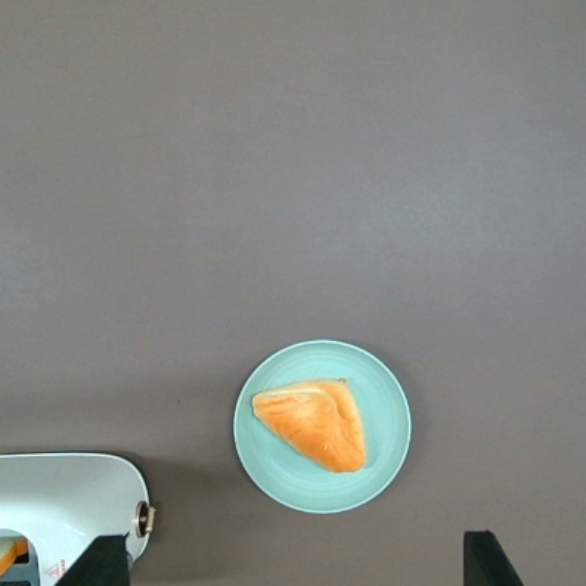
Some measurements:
**Question:** The plate less wide than 4 in? Answer yes or no.
**Answer:** No.

**Question:** How far apart, point to point, are the plate located at (378,456) and the toaster located at (6,493)?
**Answer:** That's roughly 15.1 in.

**Question:** What's farther from the viewpoint: the plate or the toaster?
**Answer:** I'd go with the plate.

